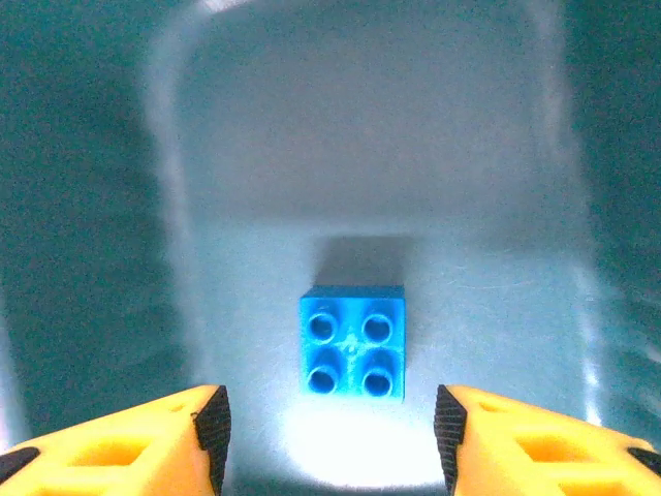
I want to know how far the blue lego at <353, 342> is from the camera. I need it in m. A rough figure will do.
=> 0.12
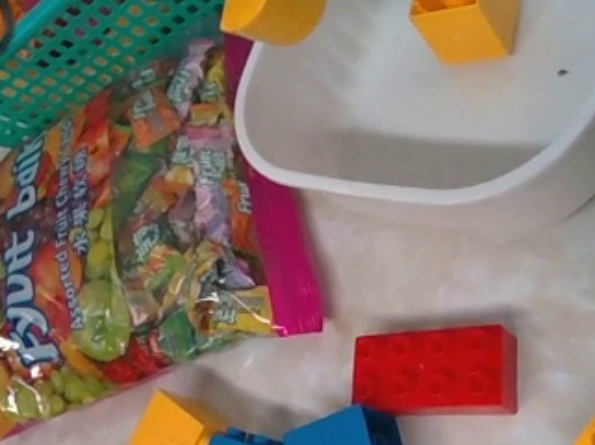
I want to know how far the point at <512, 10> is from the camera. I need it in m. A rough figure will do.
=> 0.34
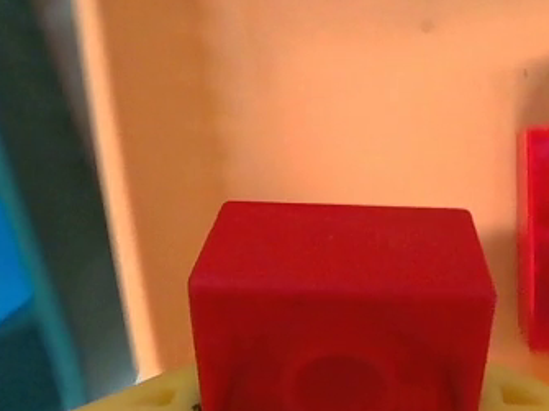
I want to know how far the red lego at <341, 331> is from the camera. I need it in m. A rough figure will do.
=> 0.07
